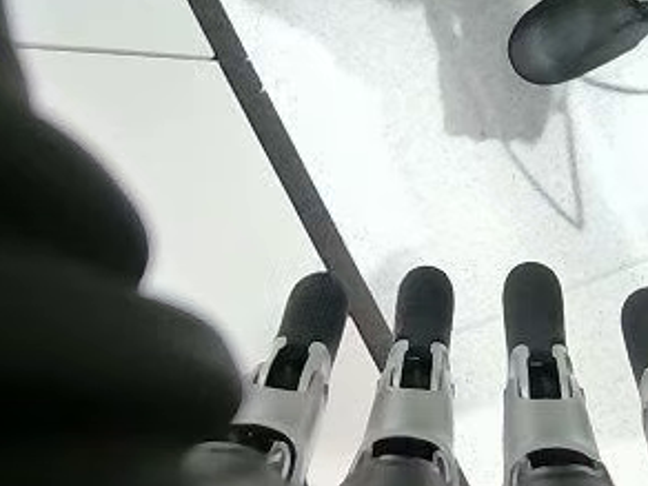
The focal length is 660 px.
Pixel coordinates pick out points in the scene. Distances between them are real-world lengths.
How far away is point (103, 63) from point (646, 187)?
395 mm

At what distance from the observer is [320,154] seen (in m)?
0.60

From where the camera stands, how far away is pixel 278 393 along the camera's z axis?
4.20 inches

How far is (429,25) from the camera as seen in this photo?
54.5 centimetres

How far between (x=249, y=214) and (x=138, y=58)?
0.12m

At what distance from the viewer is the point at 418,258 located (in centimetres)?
58.6

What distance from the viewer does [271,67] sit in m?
0.61

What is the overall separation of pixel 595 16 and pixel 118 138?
1.093 feet

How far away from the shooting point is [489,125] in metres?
0.54

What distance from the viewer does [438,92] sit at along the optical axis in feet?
1.81

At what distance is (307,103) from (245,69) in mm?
60

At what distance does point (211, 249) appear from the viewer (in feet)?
1.40

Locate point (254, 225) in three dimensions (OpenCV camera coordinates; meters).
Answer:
(-0.047, -0.012, 0.469)

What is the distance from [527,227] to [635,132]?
113 mm

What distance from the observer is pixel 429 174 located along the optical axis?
1.866 ft

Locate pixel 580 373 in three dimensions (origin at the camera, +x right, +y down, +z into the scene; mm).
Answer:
(225, 115, 549)

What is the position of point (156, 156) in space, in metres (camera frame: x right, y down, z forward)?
(-0.099, -0.051, 0.422)

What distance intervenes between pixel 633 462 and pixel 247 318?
37.5 centimetres
